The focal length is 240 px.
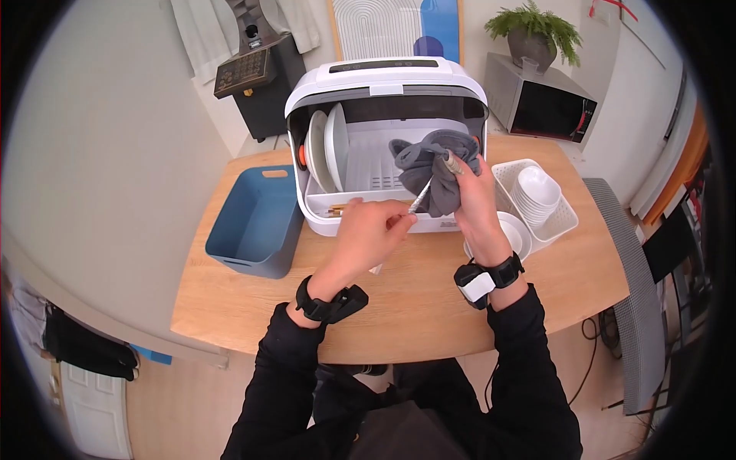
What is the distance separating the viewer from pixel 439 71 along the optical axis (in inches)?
12.02

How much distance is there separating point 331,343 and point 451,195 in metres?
0.313

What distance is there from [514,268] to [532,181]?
0.242 m

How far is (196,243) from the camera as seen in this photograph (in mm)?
543

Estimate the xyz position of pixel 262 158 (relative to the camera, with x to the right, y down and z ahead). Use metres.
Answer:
(-0.328, -0.221, 0.726)

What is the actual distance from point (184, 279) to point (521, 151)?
1.063 meters

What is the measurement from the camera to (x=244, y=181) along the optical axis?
1.702 ft

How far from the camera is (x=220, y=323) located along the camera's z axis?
0.411 m

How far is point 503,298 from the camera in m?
0.281

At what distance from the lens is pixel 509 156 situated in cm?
58.6

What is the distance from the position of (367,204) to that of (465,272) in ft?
0.505

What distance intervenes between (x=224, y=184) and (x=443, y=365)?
0.861 meters

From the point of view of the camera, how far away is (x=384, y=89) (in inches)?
11.93

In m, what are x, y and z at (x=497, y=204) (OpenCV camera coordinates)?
(0.293, -0.042, 0.437)

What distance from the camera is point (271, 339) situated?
0.296 m

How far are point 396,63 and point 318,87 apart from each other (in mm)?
136

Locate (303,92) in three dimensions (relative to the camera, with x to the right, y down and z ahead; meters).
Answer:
(-0.094, -0.223, 0.347)

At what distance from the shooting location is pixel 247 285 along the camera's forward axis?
1.501ft
